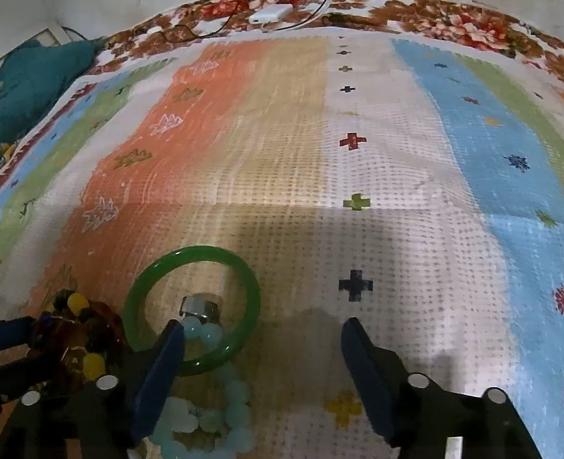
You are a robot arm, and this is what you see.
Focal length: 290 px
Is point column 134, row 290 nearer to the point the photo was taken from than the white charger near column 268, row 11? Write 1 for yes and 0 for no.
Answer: 1
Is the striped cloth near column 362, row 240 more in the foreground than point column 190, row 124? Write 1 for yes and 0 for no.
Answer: 1
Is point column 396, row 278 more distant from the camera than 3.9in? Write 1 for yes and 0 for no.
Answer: 1
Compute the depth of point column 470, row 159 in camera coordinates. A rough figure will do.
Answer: 0.18m
